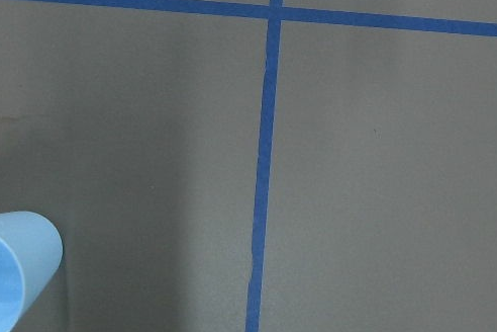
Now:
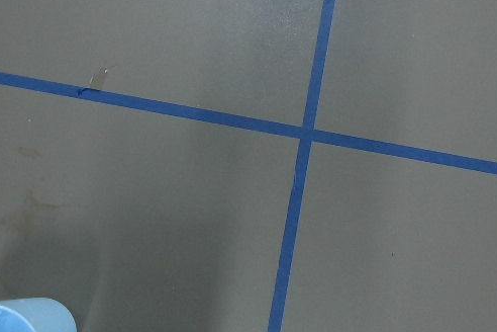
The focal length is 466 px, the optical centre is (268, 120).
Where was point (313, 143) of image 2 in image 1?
[283, 22]
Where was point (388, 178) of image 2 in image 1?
[367, 52]
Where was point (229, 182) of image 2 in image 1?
[197, 74]
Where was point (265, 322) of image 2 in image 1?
[250, 210]
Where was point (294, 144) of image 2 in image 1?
[262, 25]
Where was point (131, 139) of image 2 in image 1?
[84, 38]
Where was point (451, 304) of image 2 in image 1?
[437, 173]
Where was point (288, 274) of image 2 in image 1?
[269, 162]
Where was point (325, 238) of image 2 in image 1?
[304, 121]
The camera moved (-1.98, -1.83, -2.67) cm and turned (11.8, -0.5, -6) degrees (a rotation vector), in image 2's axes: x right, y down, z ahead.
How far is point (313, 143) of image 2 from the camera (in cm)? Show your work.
Same point in image 1: (283, 22)
Lens distortion: small
Corrected for the turn = (283, 22) rotated by (-11.8, 0.5, 6) degrees = (292, 121)
Shift in y = 121 - 143 = -22 px
Pixels from centre = 121 - 120 = 1 px
Depth = (focal length * move down - pixels from centre * move ahead) / shift = (466 * (-1.83) - 1 * (-2.67)) / (-22) = (-852.78 - (-2.67)) / (-22) = -850.11 / (-22) = 38.6 cm
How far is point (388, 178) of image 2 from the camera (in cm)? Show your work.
Same point in image 1: (367, 52)
Lens distortion: small
Corrected for the turn = (367, 52) rotated by (-11.8, 0.5, 6) degrees = (372, 159)
Shift in y = 159 - 178 = -19 px
Pixels from centre = 159 - 120 = 39 px
Depth = (focal length * move down - pixels from centre * move ahead) / shift = (466 * (-1.83) - 39 * (-2.67)) / (-19) = (-852.78 - (-104.13)) / (-19) = -748.65 / (-19) = 39.4 cm
